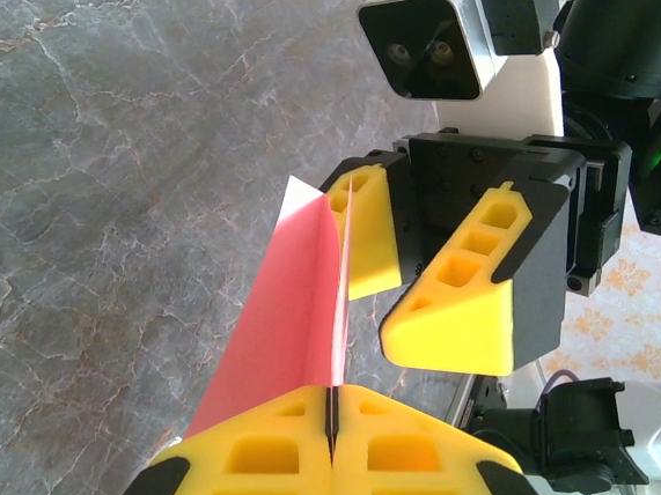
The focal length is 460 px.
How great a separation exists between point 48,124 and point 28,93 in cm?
1.4

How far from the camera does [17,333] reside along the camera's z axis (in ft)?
0.56

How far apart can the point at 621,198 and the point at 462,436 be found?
128 millimetres

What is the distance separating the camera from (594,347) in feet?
2.31

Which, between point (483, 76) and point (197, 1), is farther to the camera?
point (197, 1)

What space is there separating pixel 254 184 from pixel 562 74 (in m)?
0.18

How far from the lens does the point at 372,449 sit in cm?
7.0

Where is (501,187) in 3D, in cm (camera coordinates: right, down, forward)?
(5.6, -1.9, 14.8)

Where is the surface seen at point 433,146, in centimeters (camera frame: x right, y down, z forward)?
(4.2, -4.1, 18.5)

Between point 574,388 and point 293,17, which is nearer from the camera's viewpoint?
point 293,17

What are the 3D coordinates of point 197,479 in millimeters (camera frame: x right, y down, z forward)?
(-17, 30, 59)

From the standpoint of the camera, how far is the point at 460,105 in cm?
19.2

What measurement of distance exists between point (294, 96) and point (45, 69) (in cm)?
18.8

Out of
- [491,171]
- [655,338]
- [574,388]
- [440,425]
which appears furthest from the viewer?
[655,338]

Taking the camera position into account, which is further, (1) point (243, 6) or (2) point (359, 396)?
(1) point (243, 6)

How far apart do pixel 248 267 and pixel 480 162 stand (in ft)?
0.51

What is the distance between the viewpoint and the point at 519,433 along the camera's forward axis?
0.43 m

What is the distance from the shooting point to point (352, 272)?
0.18 metres

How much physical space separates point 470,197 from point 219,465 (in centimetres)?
15.0

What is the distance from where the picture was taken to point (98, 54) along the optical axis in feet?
0.73

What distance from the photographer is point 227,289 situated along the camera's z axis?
25.8cm

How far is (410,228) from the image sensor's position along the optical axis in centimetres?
20.1

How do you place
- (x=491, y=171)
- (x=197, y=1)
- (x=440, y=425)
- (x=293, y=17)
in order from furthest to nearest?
1. (x=293, y=17)
2. (x=197, y=1)
3. (x=491, y=171)
4. (x=440, y=425)
